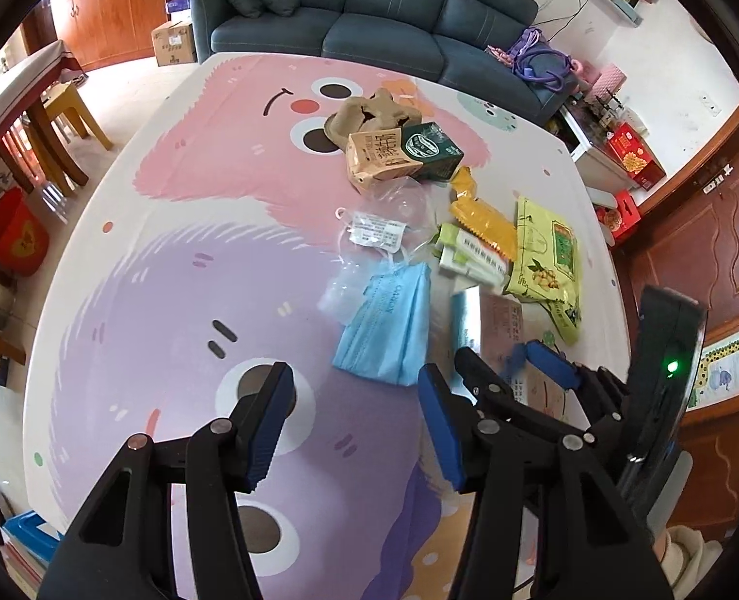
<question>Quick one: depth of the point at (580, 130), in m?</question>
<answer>1.185 meters or so.</answer>
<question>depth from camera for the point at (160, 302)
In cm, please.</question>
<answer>About 18.8 centimeters.</answer>
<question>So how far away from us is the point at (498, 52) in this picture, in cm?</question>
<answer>Estimated at 128.9 centimeters.</answer>
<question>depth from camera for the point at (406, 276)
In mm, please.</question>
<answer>About 221 millimeters.</answer>
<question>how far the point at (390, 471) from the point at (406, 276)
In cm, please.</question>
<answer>That's roughly 14.4 centimeters.</answer>
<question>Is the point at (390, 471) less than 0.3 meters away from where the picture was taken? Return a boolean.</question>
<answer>true</answer>
